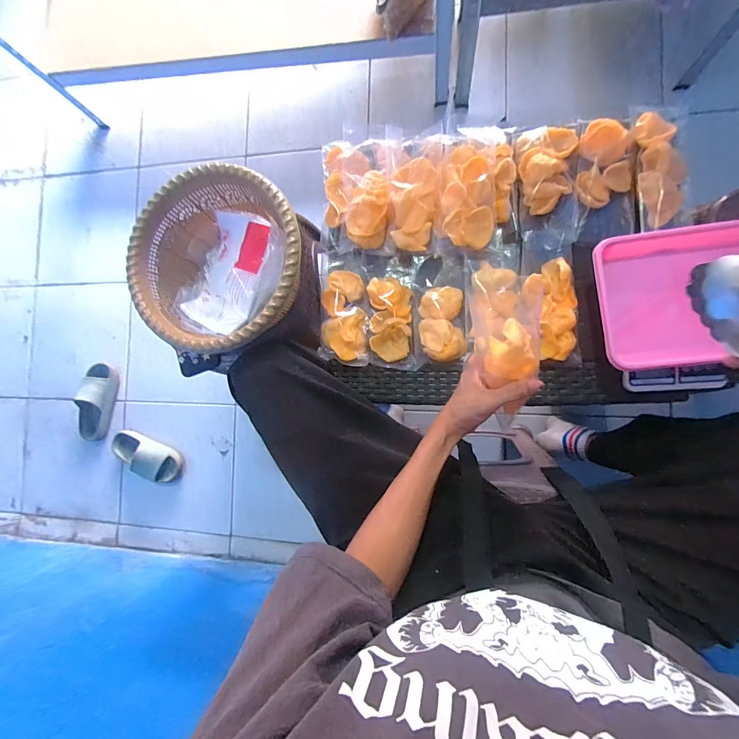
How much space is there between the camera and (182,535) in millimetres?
1143

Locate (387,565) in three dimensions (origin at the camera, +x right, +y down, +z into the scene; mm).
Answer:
(19, 215, 394)

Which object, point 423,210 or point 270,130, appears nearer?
point 423,210

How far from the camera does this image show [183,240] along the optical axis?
0.60 meters

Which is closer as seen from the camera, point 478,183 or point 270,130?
point 478,183

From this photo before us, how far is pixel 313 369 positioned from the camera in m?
0.55

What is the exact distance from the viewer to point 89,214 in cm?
122.3

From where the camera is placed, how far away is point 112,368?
1.15 m

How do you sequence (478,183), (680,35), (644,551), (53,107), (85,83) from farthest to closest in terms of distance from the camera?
(53,107) → (85,83) → (680,35) → (478,183) → (644,551)

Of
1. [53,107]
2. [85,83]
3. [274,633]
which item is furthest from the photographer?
[53,107]

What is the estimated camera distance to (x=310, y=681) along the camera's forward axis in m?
0.24

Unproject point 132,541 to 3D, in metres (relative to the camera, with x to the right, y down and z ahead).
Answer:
(-0.761, 0.553, 1.157)

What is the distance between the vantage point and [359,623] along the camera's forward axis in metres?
0.33

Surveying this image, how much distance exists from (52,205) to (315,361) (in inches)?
51.61

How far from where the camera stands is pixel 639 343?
1.608 ft

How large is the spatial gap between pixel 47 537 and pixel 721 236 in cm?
189.3

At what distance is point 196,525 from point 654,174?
1.36 meters

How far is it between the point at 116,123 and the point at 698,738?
5.954 ft

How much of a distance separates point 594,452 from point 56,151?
6.446 feet

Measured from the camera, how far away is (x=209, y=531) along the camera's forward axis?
1111mm

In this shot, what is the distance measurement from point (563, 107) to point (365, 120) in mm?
588

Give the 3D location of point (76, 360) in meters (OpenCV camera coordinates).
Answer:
(-0.974, -0.030, 1.199)
